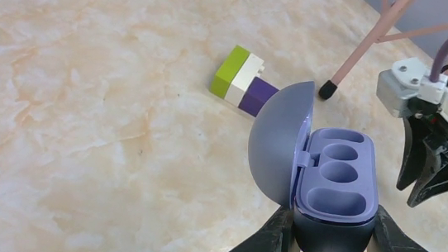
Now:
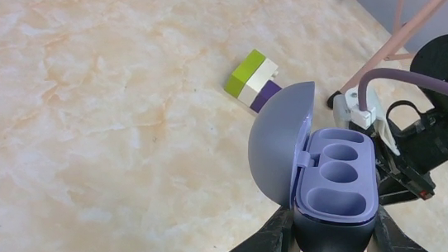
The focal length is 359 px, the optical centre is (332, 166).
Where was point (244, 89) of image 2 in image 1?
[230, 89]
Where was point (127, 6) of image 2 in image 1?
[97, 11]
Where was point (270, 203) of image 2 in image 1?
[268, 207]
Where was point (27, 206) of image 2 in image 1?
[11, 238]
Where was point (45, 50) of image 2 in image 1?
[12, 69]
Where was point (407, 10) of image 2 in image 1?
out of view
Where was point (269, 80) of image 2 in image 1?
[256, 77]
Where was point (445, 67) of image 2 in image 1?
moved
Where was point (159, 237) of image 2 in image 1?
out of view
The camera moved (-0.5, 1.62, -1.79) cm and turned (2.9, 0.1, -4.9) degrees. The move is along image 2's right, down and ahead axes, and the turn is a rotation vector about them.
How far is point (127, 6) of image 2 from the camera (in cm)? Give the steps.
Match in image 1: (97, 11)
Lens distortion: small
With the camera's turn undone = (97, 11) rotated by (-2.9, -0.1, 4.9) degrees = (114, 13)
Shift in x = 114 - 127 = -13 px
Pixels from centre = 114 - 332 = -218 px
Depth = (focal length * move right - pixels from centre * move ahead) / shift = (359 * (-0.5) - (-218) * (-1.79)) / (-13) = (-179.5 - 390.22) / (-13) = -569.72 / (-13) = 43.8 cm
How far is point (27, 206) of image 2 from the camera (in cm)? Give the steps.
Match in image 1: (11, 238)
Lens distortion: too large to triangulate
Depth by eye ~ 29.0 cm
